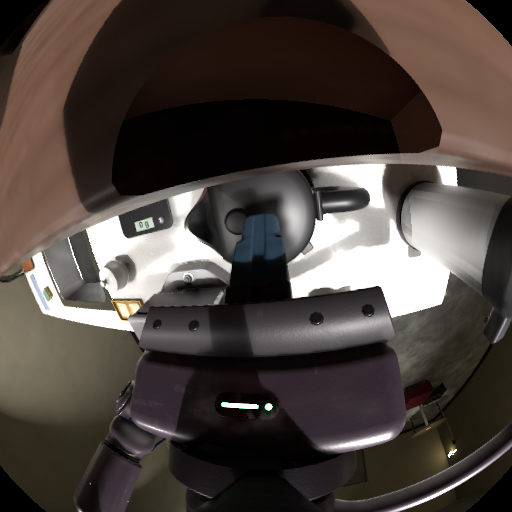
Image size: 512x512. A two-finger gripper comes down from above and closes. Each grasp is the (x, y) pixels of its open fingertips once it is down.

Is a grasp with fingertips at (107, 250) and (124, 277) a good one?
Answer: No

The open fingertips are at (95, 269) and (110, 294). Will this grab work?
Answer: No

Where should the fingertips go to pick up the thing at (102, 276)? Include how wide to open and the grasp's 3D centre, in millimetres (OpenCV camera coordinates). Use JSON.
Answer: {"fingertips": [[102, 265], [118, 292]], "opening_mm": 90, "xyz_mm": [-405, 64, 449]}

